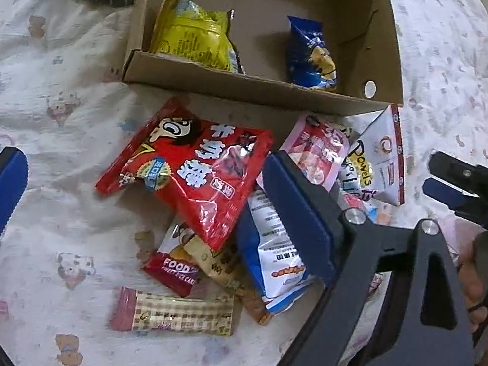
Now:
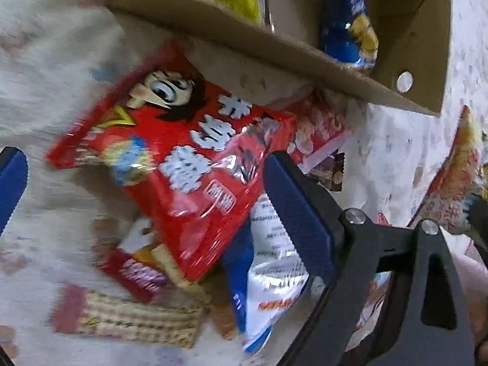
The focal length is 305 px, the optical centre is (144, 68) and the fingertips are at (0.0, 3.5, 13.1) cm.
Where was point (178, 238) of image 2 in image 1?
[198, 216]
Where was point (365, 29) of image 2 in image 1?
[322, 57]
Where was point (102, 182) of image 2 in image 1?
[139, 199]
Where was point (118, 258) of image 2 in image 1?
[158, 259]
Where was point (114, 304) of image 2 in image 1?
[160, 299]
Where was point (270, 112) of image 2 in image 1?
[249, 130]
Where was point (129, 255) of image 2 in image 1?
[166, 255]
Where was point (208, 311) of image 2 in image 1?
[240, 299]
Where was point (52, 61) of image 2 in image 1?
[90, 121]
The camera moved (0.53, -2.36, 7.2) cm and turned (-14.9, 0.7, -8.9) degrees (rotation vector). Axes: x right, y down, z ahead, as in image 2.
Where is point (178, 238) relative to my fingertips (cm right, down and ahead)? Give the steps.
Match in image 1: (198, 216)
Lens distortion: noticeable, but triangulation still works here
Corrected for the turn = (198, 216) rotated by (14.9, -0.7, 8.9) degrees = (174, 133)
Parallax in y = 133 − 238 = -105 px
Pixels from centre = 133 − 68 = 65 px
Depth = (focal length × move down − pixels from centre × move ahead) ÷ parallax = (305 × (-2.36) − 65 × 7.2) ÷ (-105) = (-719.8 − 468) ÷ (-105) = -1187.8 ÷ (-105) = 11.3 cm
Right of the camera ≈ 1.4 cm
Down from the camera ≈ 7.1 cm
From the fingertips = (right, down, depth) − fingertips = (1.4, 7.1, 11.3) − (0.0, 3.5, 13.1) = (1.4, 3.6, -1.8) cm
Would the fingertips close on that exact spot? no
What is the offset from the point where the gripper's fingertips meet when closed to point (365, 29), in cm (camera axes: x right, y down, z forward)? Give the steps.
Match in image 1: (322, 57)
Lens distortion: too large to triangulate
Depth by eye ≈ 20.6 cm
Right of the camera ≈ 18.7 cm
Down from the camera ≈ -3.2 cm
From the fingertips = (right, down, depth) − fingertips = (18.7, -3.2, 20.6) − (0.0, 3.5, 13.1) = (18.7, -6.7, 7.5) cm
Would the fingertips close on that exact spot? no
